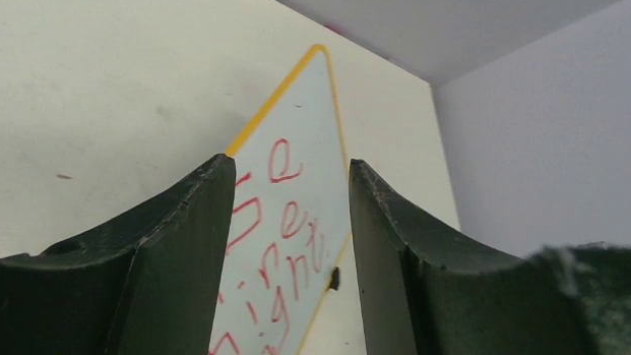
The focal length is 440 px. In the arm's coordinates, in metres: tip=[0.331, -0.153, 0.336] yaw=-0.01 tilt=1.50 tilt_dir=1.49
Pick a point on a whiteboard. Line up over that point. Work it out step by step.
Whiteboard: pixel (290, 210)
Where the gripper would land: (21, 297)
Gap right in the picture ≈ 0.173 m
Gap up in the picture ≈ 0.088 m
Picture right, in the arm's axes = (cos(yaw), sin(yaw)) = (cos(-0.01), sin(-0.01)) = (1.000, -0.010)
Picture up, in the arm's axes = (-sin(yaw), cos(yaw)) = (0.010, 1.000)
Move = gap right × picture right + gap up × picture up = 0.173 × (1.000, -0.010) + 0.088 × (0.010, 1.000) = (0.174, 0.086) m
New position = tip + move = (0.331, -0.153) + (0.174, 0.086) = (0.505, -0.067) m
Distance to move = √(0.174² + 0.086²) = 0.194 m
Lined up before moving (within 0.02 m)? 0.194 ≥ 0.02, so no
